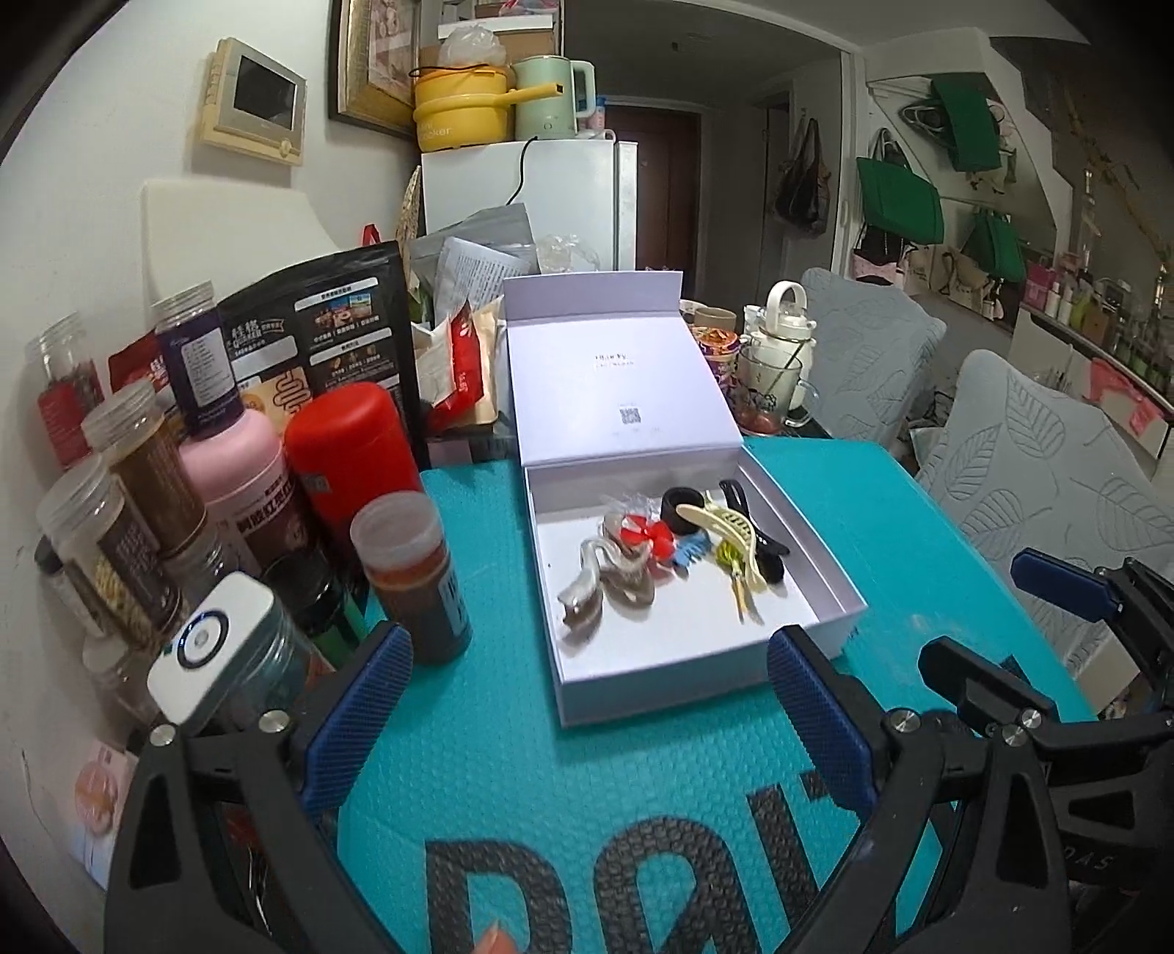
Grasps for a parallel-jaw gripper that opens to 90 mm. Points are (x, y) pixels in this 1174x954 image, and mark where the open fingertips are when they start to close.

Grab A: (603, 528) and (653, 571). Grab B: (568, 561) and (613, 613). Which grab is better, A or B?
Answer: B

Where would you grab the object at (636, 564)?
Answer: [[570, 553], [660, 582]]

